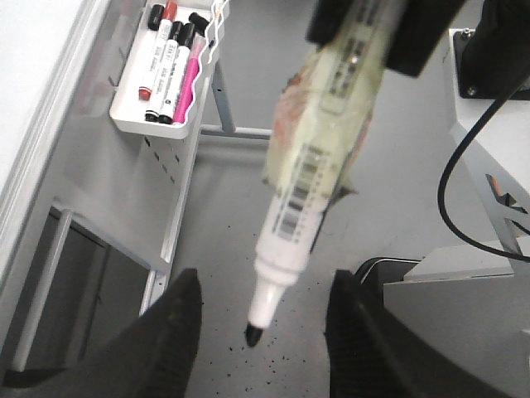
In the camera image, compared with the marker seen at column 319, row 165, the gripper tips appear lower.
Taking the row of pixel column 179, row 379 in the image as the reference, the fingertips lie above it.
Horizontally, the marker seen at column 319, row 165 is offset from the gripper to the right.
